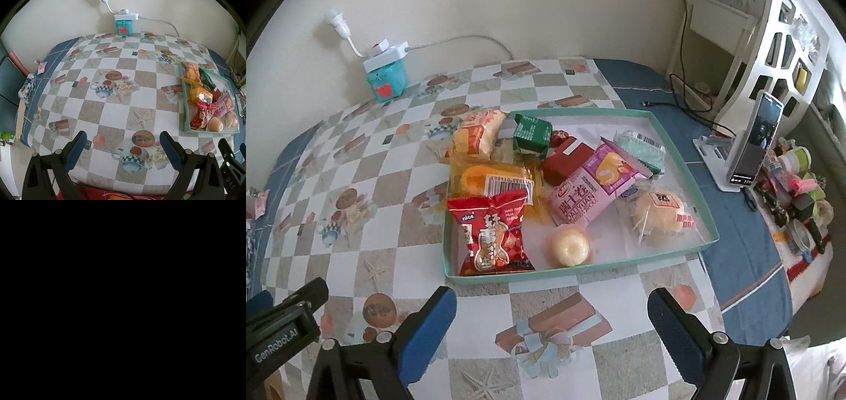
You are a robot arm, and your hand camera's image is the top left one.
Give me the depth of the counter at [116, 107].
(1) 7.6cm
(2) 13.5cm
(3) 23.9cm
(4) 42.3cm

(3) 23.9cm

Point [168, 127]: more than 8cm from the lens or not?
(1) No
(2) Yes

(2) Yes

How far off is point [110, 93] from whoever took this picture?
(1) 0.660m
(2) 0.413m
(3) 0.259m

(3) 0.259m

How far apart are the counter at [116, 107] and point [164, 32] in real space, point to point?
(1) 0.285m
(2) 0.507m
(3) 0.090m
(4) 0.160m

(2) 0.507m

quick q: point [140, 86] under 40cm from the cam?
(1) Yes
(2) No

(1) Yes

